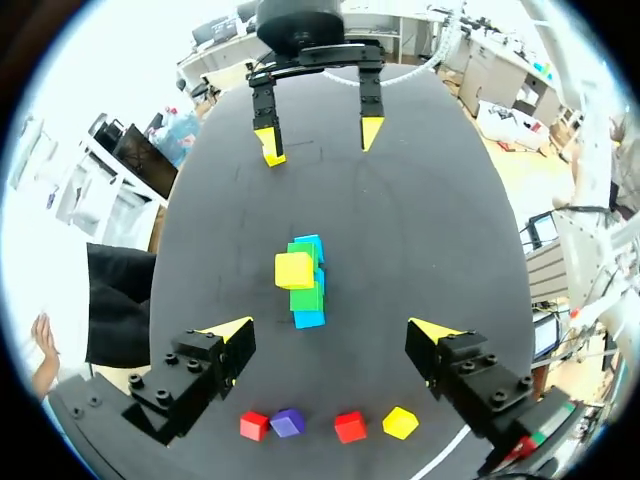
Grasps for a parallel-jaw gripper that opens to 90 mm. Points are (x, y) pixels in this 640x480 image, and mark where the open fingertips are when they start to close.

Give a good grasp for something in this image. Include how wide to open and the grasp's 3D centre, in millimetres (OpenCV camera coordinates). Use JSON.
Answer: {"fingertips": [[279, 305], [320, 245]], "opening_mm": 78, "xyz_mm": [-31, 32, 218]}

